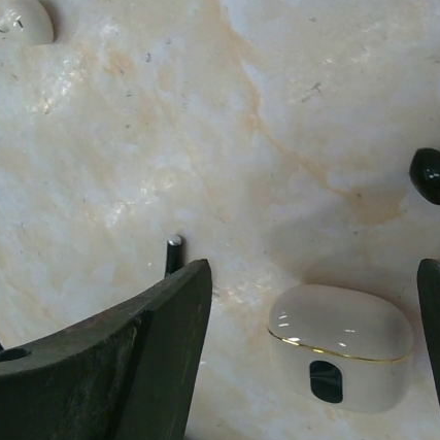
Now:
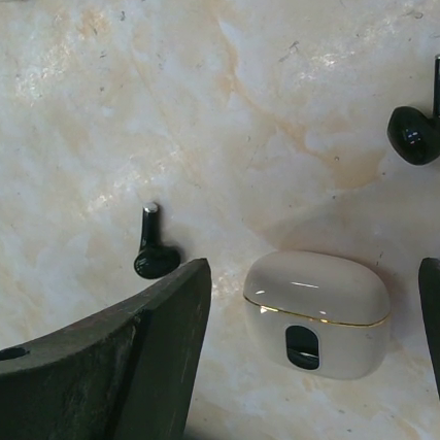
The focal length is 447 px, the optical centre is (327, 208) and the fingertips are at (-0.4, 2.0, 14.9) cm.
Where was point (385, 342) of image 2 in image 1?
[408, 376]
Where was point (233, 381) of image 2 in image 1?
[255, 408]
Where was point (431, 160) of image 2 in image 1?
out of view
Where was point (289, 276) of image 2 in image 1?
[311, 310]
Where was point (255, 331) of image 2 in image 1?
[278, 362]
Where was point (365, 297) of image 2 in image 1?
[388, 333]
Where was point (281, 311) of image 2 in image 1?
[305, 346]
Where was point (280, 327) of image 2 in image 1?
[304, 361]
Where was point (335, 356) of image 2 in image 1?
[358, 390]
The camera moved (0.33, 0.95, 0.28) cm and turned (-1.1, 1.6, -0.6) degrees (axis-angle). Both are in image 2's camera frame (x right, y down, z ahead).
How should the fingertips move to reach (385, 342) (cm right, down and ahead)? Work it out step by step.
In image 1: (408, 376)
Lens distortion: small
With the camera's turn undone = (408, 376) rotated by (1.1, -1.6, 0.6) degrees = (393, 366)
Disparity in y = 366 - 342 = 24 px
Pixels from centre = 366 - 208 = 158 px
Depth = (focal length * move down - pixels from centre * move ahead) / disparity = (447 * 0.95 - 158 * 0.28) / 24 = (424.65 - 44.24) / 24 = 380.41 / 24 = 15.9 cm
Right of the camera = (x - centre x) * depth / focal length = (385 - 327) * 15.9 / 447 = 2.1 cm
Down from the camera = (y - centre y) * depth / focal length = (342 - 208) * 15.9 / 447 = 4.8 cm
From the fingertips = (right, down, depth) - fingertips = (2.1, 4.8, 15.9) - (-0.4, 2.0, 14.9) = (2.5, 2.8, 1.0) cm
If I closed now, would that point be between the fingertips? no
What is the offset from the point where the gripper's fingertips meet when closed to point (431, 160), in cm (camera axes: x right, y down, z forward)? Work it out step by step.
In image 1: out of view, so can't triangulate
Estimated depth: about 12.9 cm
Right of the camera = (x - centre x) * depth / focal length = (431 - 327) * 12.9 / 447 = 3.0 cm
Down from the camera = (y - centre y) * depth / focal length = (160 - 208) * 12.9 / 447 = -1.4 cm
From the fingertips = (right, down, depth) - fingertips = (3.0, -1.4, 12.9) - (-0.4, 2.0, 14.9) = (3.4, -3.4, -2.0) cm
If I closed now, would that point be between the fingertips? no
